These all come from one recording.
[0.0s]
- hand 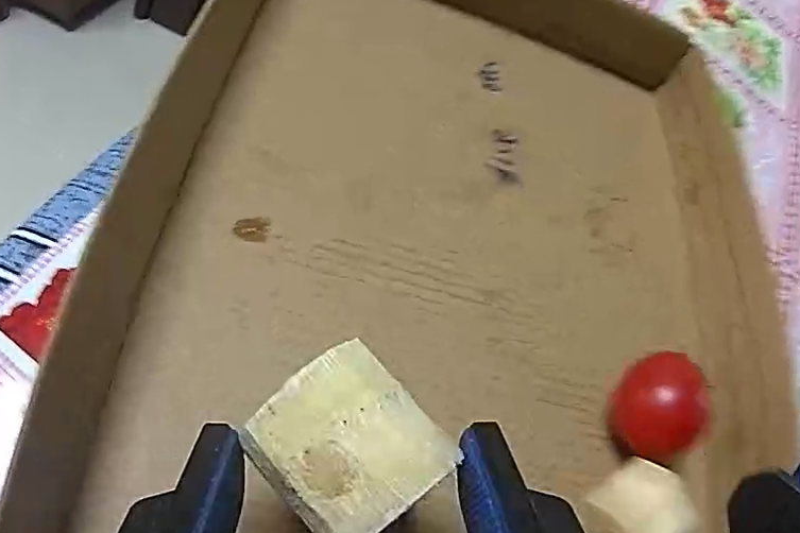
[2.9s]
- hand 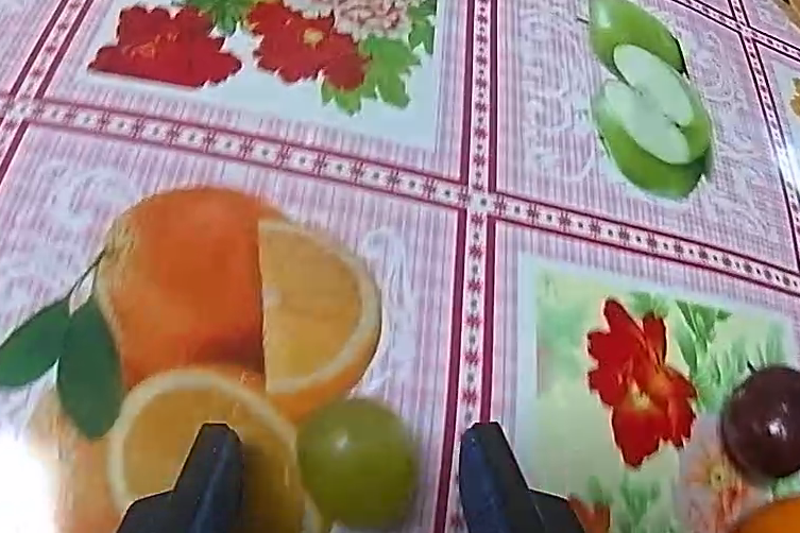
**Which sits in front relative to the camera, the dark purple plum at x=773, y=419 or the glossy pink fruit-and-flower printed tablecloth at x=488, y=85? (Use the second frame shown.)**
I'd say the dark purple plum.

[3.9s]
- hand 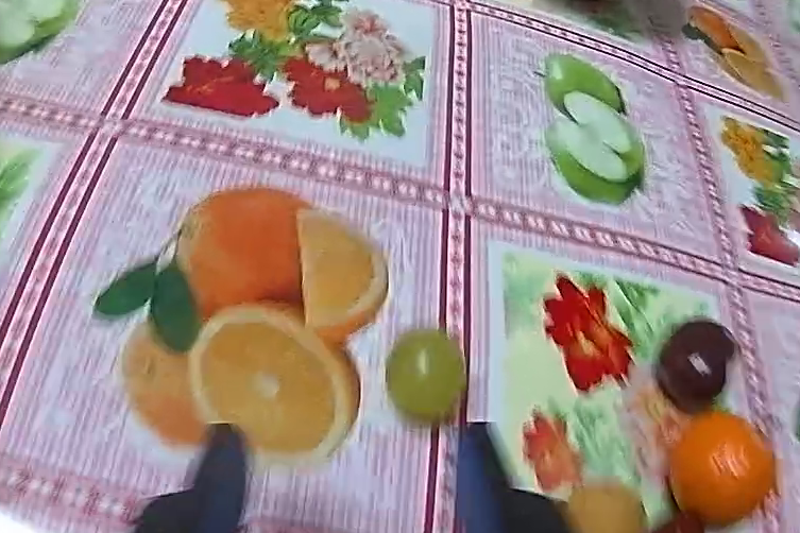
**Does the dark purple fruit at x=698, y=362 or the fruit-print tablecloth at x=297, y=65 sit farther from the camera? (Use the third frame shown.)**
The fruit-print tablecloth sits farther back.

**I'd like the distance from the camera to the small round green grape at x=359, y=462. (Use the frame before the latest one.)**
That's 127 mm.

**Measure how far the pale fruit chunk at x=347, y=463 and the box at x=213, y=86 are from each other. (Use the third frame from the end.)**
They're about 146 mm apart.

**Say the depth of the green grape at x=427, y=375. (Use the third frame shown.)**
It's roughly 176 mm from the lens.

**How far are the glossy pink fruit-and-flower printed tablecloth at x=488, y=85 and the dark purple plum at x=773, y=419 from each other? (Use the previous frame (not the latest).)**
Somewhere around 122 mm.

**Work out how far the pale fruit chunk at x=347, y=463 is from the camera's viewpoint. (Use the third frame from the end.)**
Its depth is about 108 mm.

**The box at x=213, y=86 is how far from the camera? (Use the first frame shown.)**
I'd estimate 210 mm.

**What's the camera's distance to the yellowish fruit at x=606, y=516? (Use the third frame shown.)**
149 mm.

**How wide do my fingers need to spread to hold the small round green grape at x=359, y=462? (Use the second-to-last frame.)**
Somewhere near 25 mm.

